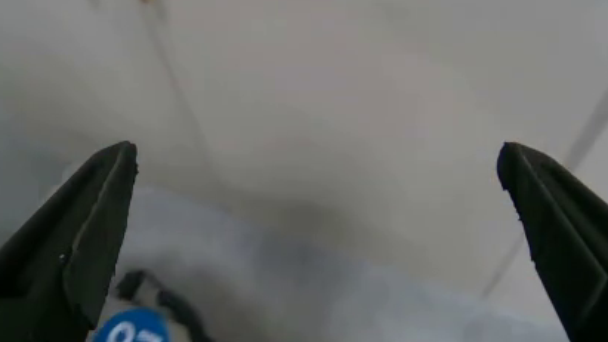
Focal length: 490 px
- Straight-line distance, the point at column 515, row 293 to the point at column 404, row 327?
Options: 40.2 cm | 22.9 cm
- 22.9 cm
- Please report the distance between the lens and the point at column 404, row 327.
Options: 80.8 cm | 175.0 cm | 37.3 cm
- 80.8 cm
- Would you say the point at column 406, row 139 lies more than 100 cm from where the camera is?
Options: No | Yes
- No
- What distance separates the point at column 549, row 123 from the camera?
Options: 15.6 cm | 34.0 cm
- 34.0 cm
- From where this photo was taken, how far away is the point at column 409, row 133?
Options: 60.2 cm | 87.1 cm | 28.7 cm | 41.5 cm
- 41.5 cm
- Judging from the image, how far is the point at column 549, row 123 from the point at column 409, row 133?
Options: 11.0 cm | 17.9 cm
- 11.0 cm
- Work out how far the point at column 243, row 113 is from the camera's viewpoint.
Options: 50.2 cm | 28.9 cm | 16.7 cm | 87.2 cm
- 50.2 cm
